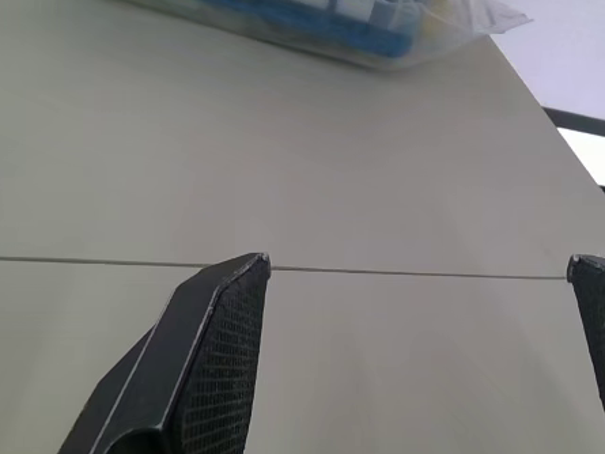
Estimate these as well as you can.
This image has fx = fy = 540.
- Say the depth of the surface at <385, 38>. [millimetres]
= 370
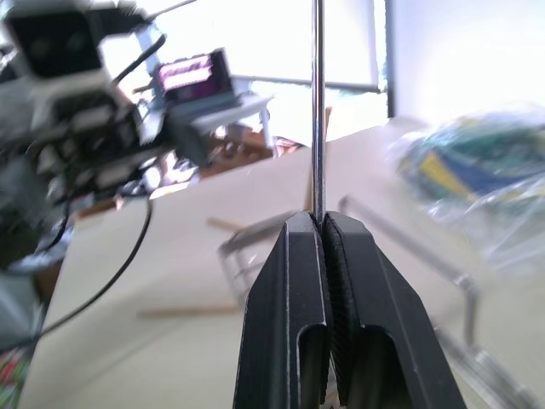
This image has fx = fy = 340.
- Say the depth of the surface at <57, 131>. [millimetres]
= 184
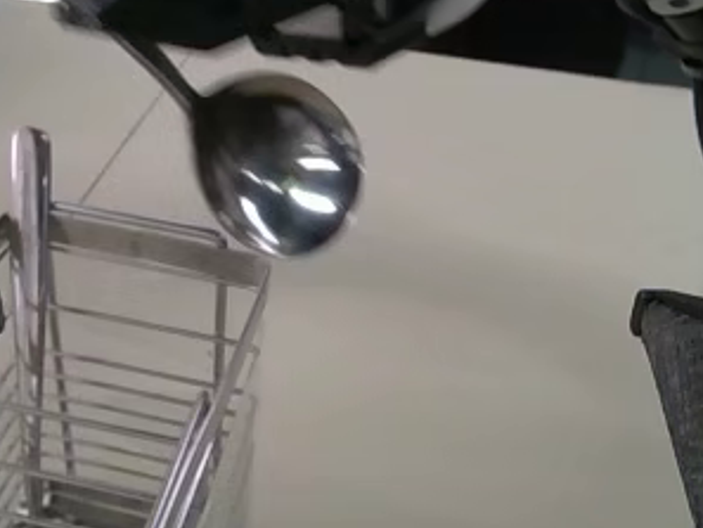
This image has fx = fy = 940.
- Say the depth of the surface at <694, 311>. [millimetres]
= 97
